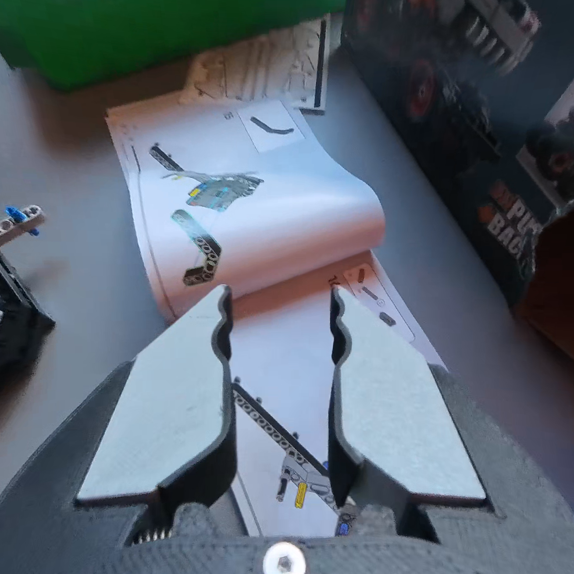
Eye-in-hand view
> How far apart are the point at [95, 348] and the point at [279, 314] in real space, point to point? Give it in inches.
4.1 inches.
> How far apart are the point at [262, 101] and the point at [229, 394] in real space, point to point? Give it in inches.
10.4 inches.
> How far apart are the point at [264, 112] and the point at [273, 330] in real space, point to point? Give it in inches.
6.9 inches.
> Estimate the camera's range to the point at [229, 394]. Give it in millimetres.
82 millimetres.
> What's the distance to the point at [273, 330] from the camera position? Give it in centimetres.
19.7 centimetres.
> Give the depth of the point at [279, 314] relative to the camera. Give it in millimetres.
202 millimetres.
